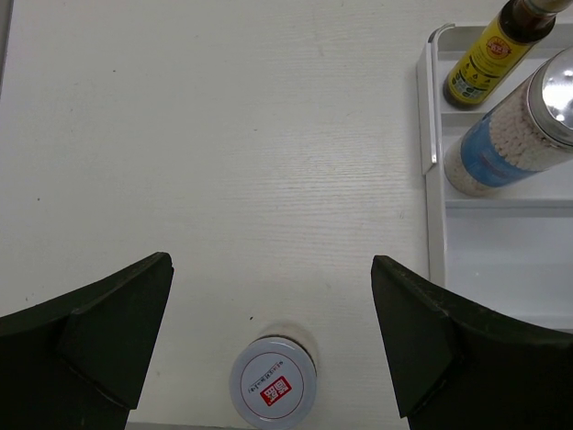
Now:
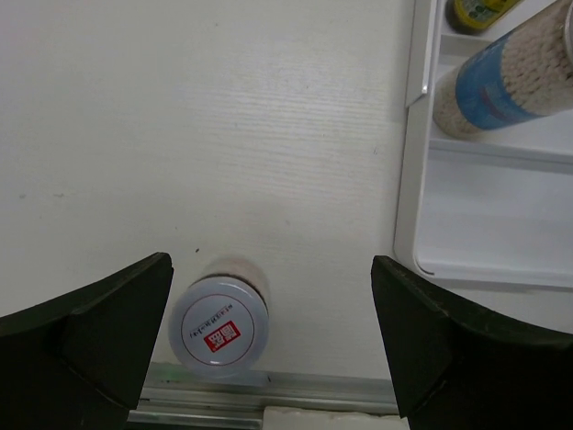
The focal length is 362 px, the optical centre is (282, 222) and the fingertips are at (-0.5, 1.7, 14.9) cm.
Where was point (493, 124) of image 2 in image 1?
[499, 182]
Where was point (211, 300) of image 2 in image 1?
[264, 358]
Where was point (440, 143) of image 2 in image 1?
[457, 203]
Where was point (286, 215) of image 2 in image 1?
[327, 280]
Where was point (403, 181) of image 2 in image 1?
[429, 240]
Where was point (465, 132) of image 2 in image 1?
[479, 190]
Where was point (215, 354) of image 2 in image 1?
[271, 407]
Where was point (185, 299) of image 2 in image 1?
[243, 358]
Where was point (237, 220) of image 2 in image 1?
[284, 288]
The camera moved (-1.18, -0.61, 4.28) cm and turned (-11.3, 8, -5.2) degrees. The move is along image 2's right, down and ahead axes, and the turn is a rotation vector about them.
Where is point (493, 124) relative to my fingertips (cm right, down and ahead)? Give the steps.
In image 1: (499, 182)
Lens distortion: small
Without the rotation = (499, 182) rotated by (11.3, -8, 5.2) degrees = (447, 130)
Shift in x = 447 - 493 = -46 px
Pixels from centre = 447 - 282 = 165 px
Depth = (focal length * move right - pixels from centre * move ahead) / shift = (362 * (-1.18) - 165 * 4.28) / (-46) = (-427.16 - 706.2) / (-46) = -1133.36 / (-46) = 24.6 cm
Right of the camera: about 14.6 cm
Down from the camera: about -6.7 cm
Offset = (right, down, depth) - fingertips = (14.6, -6.7, 24.6) - (-0.5, 1.7, 14.9) = (15.1, -8.4, 9.7) cm
If I closed now, would that point be between the fingertips? no
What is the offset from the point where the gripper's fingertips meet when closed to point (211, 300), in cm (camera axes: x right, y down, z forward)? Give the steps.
In image 1: (264, 358)
Lens distortion: small
Without the rotation = (264, 358) rotated by (11.3, -8, 5.2) degrees = (206, 279)
Shift in y = 279 - 300 = -21 px
Pixels from centre = 279 - 222 = 57 px
Depth = (focal length * move down - pixels from centre * move ahead) / shift = (362 * (-0.61) - 57 * 4.28) / (-21) = (-220.82 - 243.96) / (-21) = -464.78 / (-21) = 22.1 cm
Right of the camera = (x - centre x) * depth / focal length = (211 - 282) * 22.1 / 362 = -4.3 cm
Down from the camera = (y - centre y) * depth / focal length = (300 - 222) * 22.1 / 362 = 4.8 cm
Offset = (right, down, depth) - fingertips = (-4.3, 4.8, 22.1) - (-0.5, 1.7, 14.9) = (-3.8, 3.1, 7.2) cm
If I closed now, would that point be between the fingertips? no
